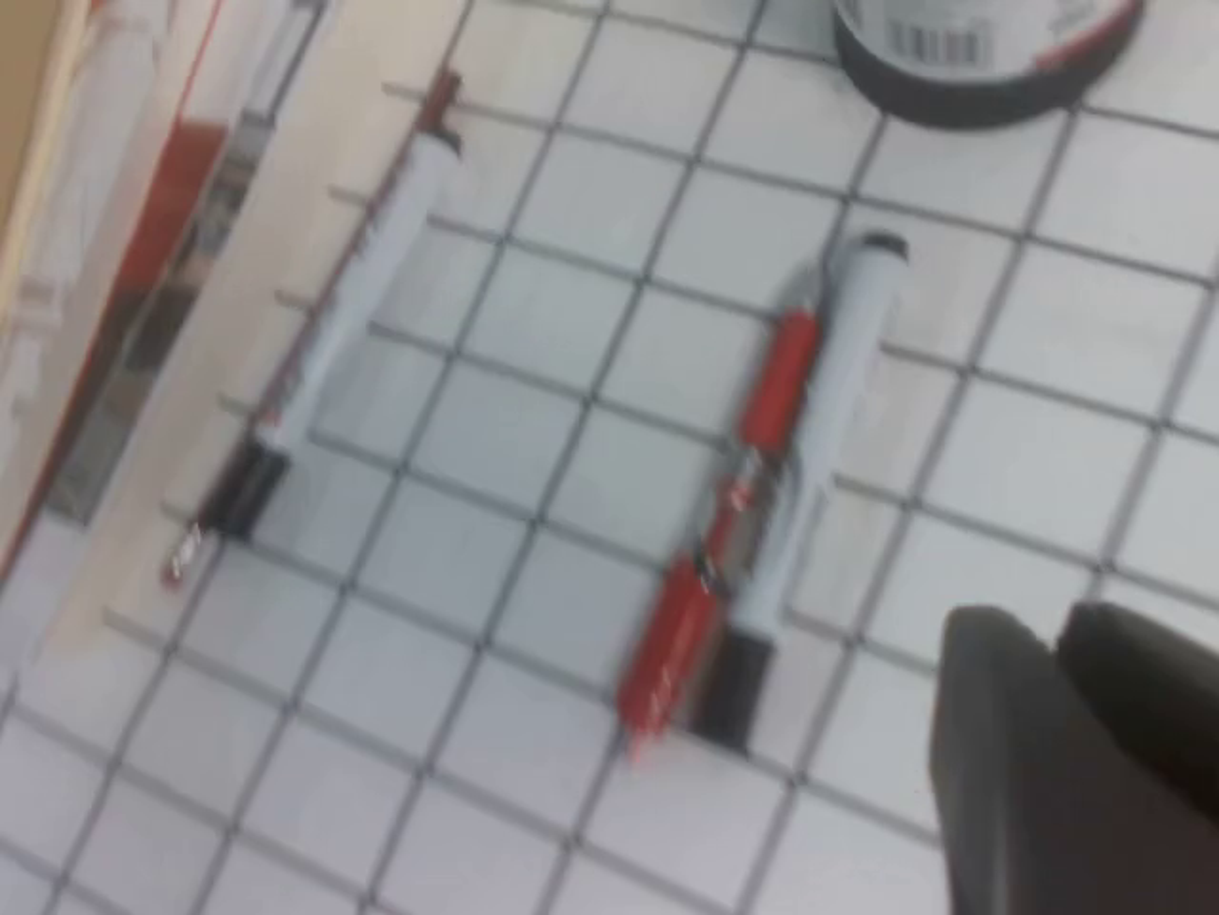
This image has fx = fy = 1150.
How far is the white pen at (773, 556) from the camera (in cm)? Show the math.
Actual size ≈ 14.8 cm
Opposite edges: (712, 739), (883, 234)
Apparent size = √((883 - 712)² + (739 - 234)²) = 533 px
Depth = focal length · actual size / apparent size = 1150 · 14.8 / 533 = 31.9 cm
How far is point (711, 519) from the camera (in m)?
0.318
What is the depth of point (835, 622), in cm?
30.8
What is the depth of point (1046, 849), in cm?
6.5
